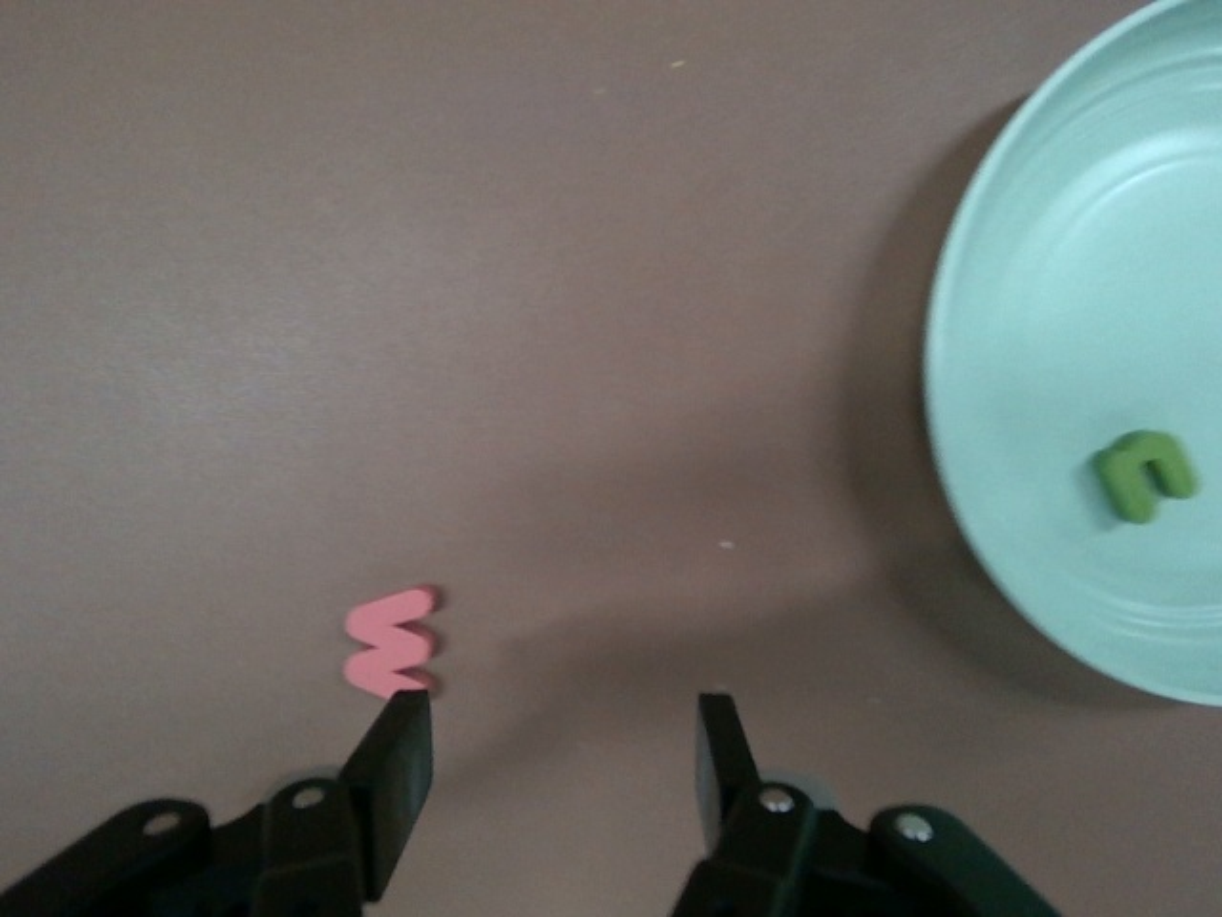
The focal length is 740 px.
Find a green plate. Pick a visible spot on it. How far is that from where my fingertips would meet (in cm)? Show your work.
Where the fingertips would meet: pixel (567, 730), depth ≈ 16.4 cm
Green plate: pixel (1075, 339), depth ≈ 21.4 cm
Forward = object depth - fingertip depth = 21.4 - 16.4 = 5.0 cm
Right of the fingertips ≈ 14.5 cm
Down from the fingertips ≈ -9.5 cm
Straight-line distance = √(forward² + right² + down²) = √(5.0² + 14.5² + (-9.5)²) = 18.0 cm
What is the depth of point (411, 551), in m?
0.220
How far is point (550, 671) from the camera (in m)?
0.225
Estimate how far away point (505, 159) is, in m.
0.211
